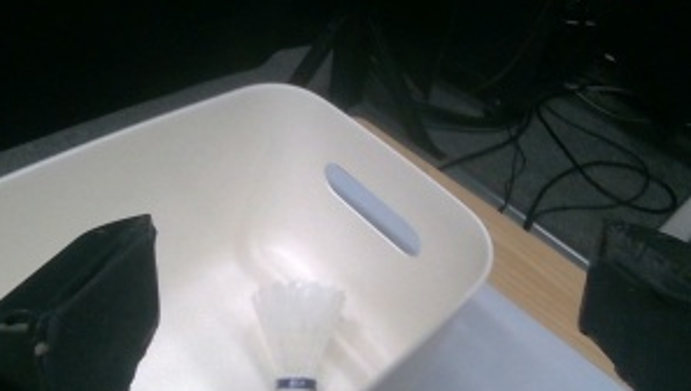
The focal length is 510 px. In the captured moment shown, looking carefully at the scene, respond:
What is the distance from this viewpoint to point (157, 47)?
1.157m

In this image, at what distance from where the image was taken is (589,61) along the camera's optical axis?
1905 mm

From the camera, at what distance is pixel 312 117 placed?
0.315 metres

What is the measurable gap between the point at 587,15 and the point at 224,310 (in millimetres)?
1629

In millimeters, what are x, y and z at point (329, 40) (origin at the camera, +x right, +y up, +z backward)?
(-49, 439, -1455)

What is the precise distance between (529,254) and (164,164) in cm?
33.1

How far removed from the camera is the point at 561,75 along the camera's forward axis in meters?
1.755

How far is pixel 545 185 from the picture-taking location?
4.875 feet

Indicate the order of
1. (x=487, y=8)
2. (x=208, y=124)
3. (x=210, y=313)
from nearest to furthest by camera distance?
(x=208, y=124) < (x=210, y=313) < (x=487, y=8)

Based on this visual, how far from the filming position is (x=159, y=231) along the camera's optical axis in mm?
325

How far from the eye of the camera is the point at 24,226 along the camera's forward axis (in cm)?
25.1

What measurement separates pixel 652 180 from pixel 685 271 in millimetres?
1697

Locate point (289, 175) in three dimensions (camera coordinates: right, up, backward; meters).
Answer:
(-0.039, 0.014, -0.351)

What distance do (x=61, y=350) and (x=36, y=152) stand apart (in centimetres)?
138.4

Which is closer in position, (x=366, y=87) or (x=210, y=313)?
(x=210, y=313)

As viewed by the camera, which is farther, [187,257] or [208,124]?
[187,257]

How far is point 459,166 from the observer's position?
4.938 feet
